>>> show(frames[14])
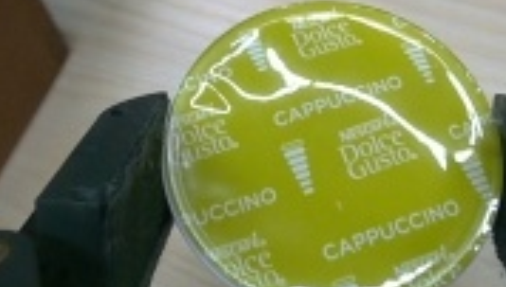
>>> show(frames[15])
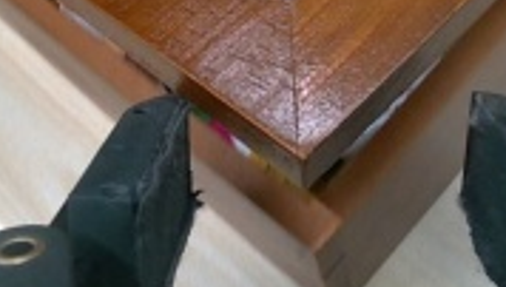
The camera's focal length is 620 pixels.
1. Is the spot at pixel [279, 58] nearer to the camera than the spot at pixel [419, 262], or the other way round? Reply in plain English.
In the depth comparison of the spot at pixel [419, 262] and the spot at pixel [279, 58], the closer one is the spot at pixel [279, 58].
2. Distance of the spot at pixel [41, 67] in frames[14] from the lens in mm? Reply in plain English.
The z-distance from the camera to the spot at pixel [41, 67] in frames[14] is 177 millimeters.
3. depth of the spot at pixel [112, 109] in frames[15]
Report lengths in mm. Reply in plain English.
In camera coordinates, the spot at pixel [112, 109] in frames[15] has a depth of 168 millimeters.
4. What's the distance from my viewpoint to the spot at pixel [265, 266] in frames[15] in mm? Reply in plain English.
The distance between the lens and the spot at pixel [265, 266] in frames[15] is 160 millimeters.
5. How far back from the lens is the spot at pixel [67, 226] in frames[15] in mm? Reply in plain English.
From the lens, the spot at pixel [67, 226] in frames[15] is about 72 millimeters away.
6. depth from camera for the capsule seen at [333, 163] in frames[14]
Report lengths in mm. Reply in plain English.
The capsule seen at [333, 163] in frames[14] lies at roughly 80 millimeters from the camera.
